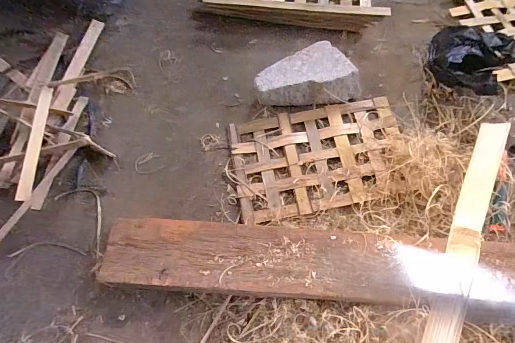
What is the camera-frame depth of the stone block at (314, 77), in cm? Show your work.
Edge pixels: (254, 84), (358, 69)
True size across the view ≈ 23.2 cm
Size in pixels = √((358 - 254)² + (84 - 69)²) = 105 px
Focal length ≈ 340 px
Distance = focal length × true size / size in pixels = 340 × 23.2 / 105 = 75.1 cm
